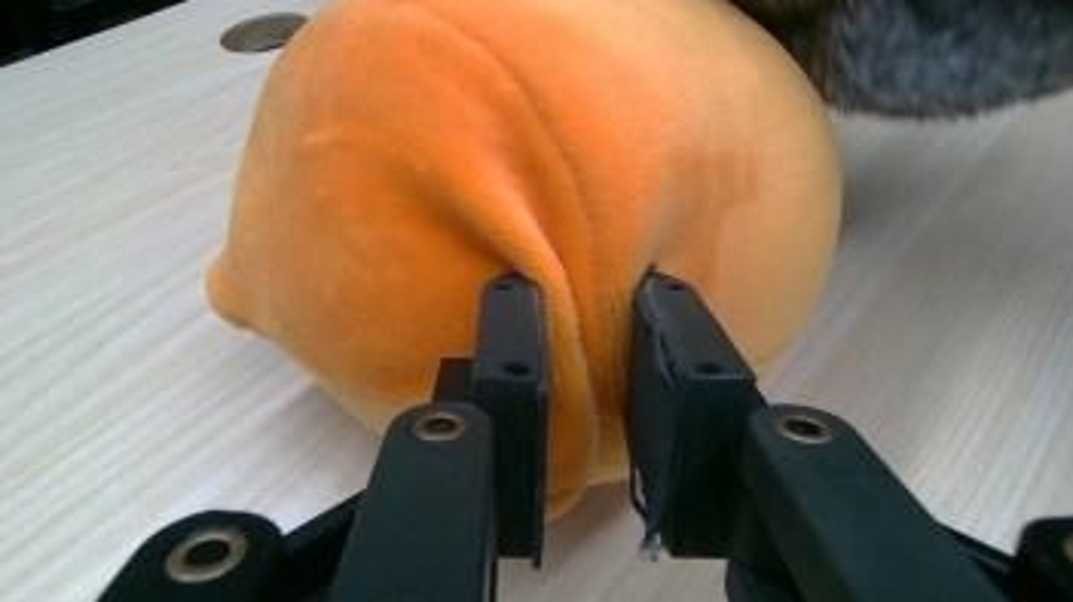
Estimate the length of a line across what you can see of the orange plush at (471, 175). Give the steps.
Physical span ≈ 11.8 cm
Edges: (271, 80), (796, 329)
Span in the image = sqrt((796 - 271)^2 + (329 - 80)^2) = 581 px
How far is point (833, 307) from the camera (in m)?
0.199
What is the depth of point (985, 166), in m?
0.244
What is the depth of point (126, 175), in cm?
27.1
